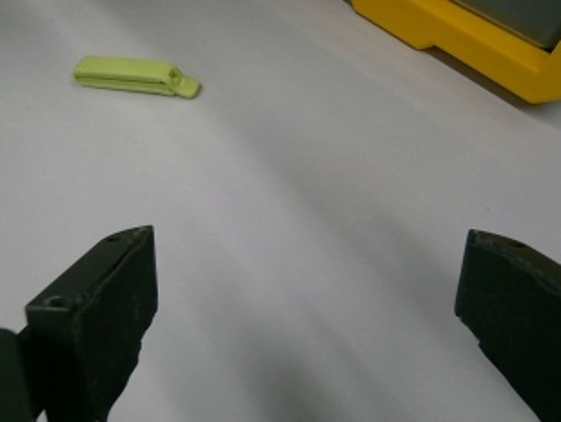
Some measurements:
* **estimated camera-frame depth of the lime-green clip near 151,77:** 19.7 centimetres
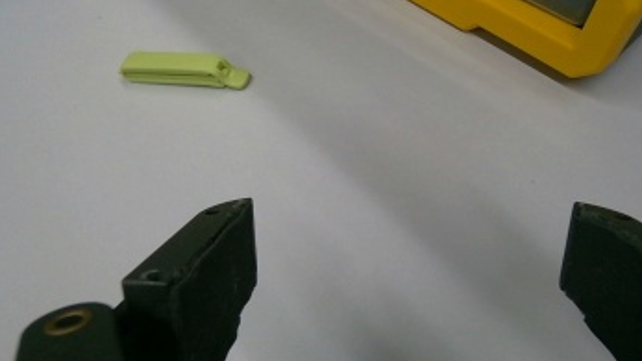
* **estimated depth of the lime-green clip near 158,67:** 20.3 centimetres
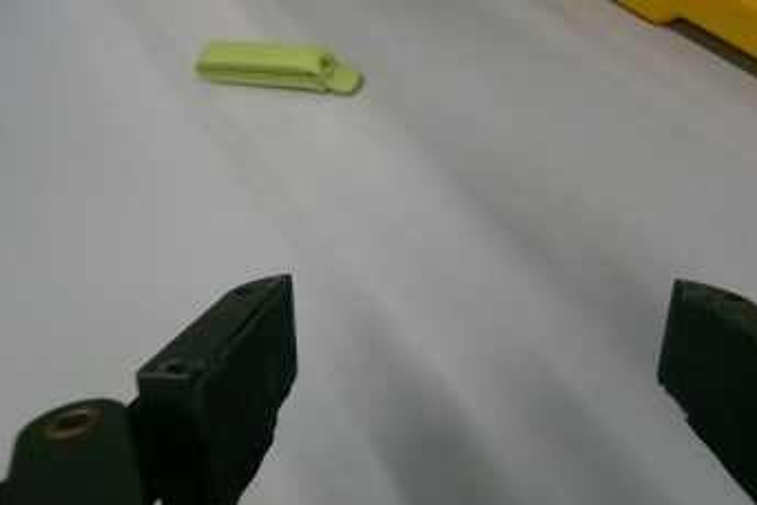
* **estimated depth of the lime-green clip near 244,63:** 18.4 centimetres
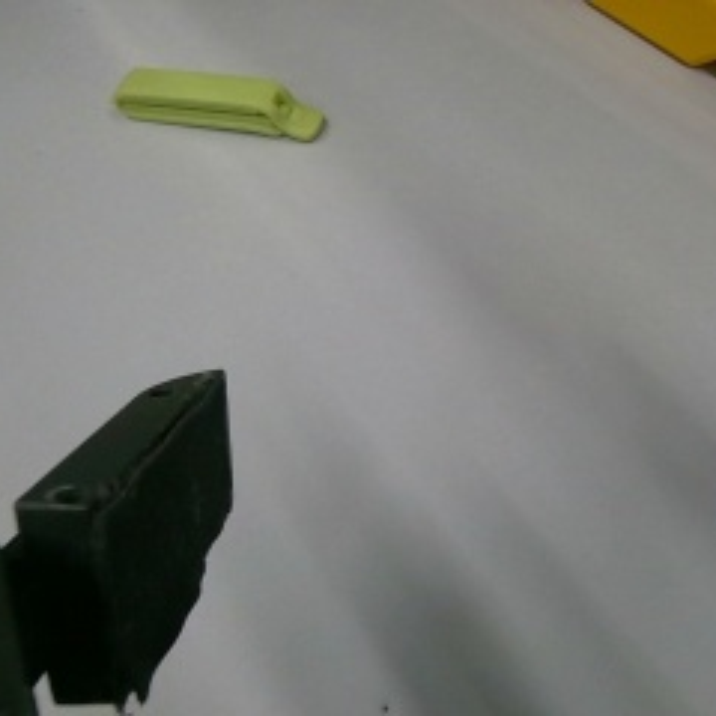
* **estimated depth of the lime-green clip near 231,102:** 19.4 centimetres
